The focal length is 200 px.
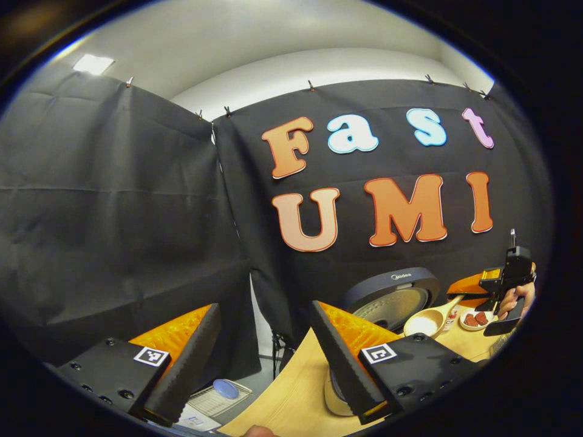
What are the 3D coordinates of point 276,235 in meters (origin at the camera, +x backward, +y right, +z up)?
(-1.061, -0.084, -0.104)

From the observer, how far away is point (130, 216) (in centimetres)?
44.5

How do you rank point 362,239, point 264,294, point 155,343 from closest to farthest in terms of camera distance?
point 155,343, point 362,239, point 264,294

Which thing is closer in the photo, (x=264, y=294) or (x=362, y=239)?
(x=362, y=239)

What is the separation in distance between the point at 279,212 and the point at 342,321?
908mm

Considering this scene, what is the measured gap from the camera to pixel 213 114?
1.15m

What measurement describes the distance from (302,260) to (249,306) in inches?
19.02

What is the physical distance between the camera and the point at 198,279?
0.68 m

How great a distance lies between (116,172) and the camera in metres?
0.41

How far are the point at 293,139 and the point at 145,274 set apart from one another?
94.1cm

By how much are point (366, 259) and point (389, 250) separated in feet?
0.38

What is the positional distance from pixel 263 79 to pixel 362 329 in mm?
1541

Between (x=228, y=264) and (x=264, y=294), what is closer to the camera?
(x=228, y=264)

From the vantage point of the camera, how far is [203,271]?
72.5 cm

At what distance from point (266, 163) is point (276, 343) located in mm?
1414

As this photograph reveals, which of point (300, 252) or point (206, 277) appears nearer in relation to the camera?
point (206, 277)

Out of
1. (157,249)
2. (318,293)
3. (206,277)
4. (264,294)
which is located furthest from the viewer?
(264,294)

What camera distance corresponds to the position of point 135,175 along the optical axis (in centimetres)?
48.5

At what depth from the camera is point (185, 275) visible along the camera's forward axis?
61.4cm

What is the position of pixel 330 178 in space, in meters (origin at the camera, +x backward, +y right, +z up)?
(-0.872, 0.186, 0.210)

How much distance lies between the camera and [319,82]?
0.88 meters

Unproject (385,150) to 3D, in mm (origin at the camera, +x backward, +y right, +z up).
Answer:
(-752, 435, 337)

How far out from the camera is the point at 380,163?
2.519 feet
